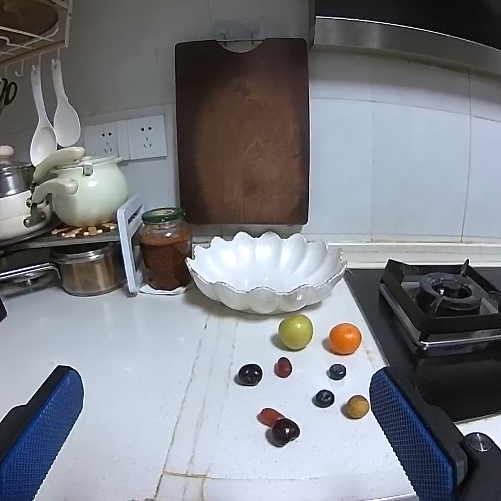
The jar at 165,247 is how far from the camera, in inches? 24.4 in
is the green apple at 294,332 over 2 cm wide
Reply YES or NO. YES
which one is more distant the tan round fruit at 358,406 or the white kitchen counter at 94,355 the white kitchen counter
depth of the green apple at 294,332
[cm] 45.1 cm
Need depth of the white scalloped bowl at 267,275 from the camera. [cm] 69.3 cm
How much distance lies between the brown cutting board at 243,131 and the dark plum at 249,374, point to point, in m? 0.472 m
